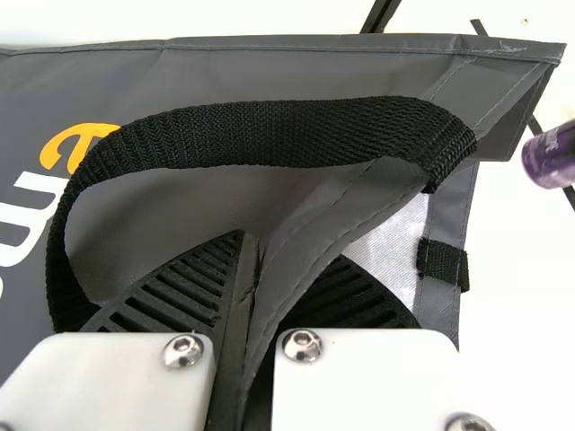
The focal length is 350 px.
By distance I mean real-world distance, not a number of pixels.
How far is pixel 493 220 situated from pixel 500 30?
0.306 m

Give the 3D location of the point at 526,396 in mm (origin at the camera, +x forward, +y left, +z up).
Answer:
(380, -261, -205)

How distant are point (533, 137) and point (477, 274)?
7.90 inches

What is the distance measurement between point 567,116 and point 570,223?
0.163m

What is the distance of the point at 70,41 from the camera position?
12.01 inches

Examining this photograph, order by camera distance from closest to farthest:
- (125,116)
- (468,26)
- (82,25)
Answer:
(125,116), (82,25), (468,26)

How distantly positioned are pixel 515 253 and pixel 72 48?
52.0 centimetres

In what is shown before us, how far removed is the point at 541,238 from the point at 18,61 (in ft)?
1.936

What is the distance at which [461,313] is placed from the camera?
1.283 ft

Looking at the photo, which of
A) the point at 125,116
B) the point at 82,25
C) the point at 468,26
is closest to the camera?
the point at 125,116

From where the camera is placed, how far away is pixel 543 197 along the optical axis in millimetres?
457

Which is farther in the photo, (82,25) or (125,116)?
(82,25)

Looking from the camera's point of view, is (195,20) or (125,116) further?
(195,20)

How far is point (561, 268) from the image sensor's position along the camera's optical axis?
0.433m

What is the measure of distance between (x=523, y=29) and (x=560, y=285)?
386 millimetres

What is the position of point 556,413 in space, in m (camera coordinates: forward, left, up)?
(0.381, -0.294, -0.223)

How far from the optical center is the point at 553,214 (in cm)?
45.2

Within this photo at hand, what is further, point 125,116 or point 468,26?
point 468,26

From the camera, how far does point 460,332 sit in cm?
38.6

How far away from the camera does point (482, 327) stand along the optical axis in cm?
39.3

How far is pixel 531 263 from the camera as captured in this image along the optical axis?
42.7cm

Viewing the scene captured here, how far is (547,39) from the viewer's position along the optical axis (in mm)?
538

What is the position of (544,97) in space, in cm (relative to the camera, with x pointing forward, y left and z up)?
(50.3, -37.2, 16.3)
